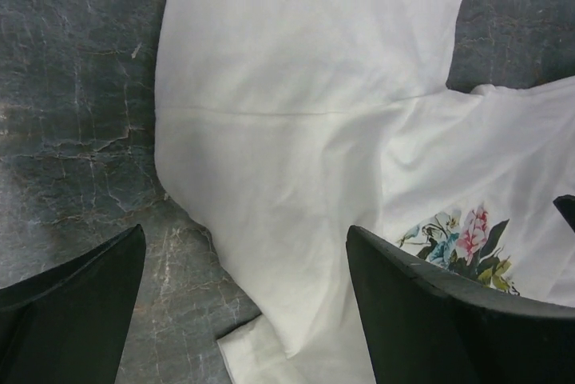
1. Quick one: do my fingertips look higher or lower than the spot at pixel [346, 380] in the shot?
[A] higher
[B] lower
[A] higher
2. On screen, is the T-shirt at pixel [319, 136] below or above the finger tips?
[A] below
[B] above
[B] above
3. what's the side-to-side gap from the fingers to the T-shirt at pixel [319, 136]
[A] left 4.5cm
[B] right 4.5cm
[B] right 4.5cm
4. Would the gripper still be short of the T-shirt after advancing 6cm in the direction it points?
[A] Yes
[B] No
[A] Yes
